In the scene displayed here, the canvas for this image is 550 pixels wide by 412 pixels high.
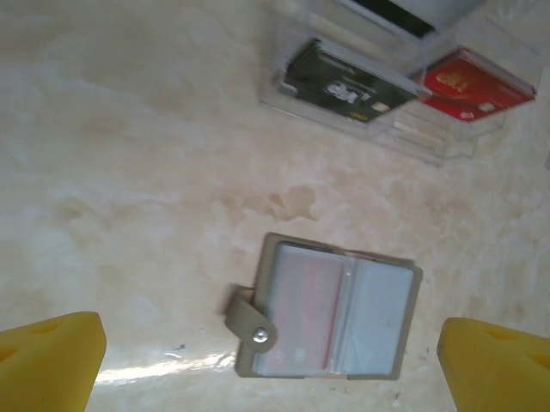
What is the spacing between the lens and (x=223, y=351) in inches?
9.30

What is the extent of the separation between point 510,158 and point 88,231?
423 millimetres

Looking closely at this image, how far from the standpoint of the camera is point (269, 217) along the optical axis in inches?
9.78

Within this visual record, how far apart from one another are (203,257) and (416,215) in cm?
20.2

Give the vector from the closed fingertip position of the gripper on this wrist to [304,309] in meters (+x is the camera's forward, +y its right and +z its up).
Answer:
(0.160, 0.026, -0.041)

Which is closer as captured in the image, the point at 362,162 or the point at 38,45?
the point at 38,45

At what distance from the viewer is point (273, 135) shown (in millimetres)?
247

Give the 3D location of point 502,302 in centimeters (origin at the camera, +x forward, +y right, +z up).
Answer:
(37.6, 26.2, -10.5)

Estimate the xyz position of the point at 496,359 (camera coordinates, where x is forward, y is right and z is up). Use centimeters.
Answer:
(7.2, 4.9, -3.2)

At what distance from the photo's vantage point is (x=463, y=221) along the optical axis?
1.125 ft

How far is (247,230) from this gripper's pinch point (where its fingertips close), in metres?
0.150

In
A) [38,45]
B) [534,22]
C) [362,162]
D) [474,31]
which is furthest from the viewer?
[534,22]

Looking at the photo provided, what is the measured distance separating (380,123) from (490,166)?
0.160 metres

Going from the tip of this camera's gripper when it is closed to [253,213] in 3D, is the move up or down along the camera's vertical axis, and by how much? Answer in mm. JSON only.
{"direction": "up", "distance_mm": 31}

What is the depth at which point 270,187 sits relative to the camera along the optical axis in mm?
248

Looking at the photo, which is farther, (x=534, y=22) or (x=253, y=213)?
(x=534, y=22)

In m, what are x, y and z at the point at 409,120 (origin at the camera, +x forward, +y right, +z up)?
(0.305, 0.127, 0.080)

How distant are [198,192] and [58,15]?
0.127 meters

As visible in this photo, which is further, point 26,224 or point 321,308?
point 321,308

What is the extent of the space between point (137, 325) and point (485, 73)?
28.7cm

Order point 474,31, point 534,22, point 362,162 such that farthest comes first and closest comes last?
point 534,22
point 362,162
point 474,31

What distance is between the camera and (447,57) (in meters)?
0.225

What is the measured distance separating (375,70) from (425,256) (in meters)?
0.190

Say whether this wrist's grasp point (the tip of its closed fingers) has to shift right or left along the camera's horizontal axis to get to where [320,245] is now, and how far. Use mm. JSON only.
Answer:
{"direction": "right", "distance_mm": 39}

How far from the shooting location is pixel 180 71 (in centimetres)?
21.7

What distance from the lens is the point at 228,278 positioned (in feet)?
0.775

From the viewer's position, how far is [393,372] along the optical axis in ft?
0.980
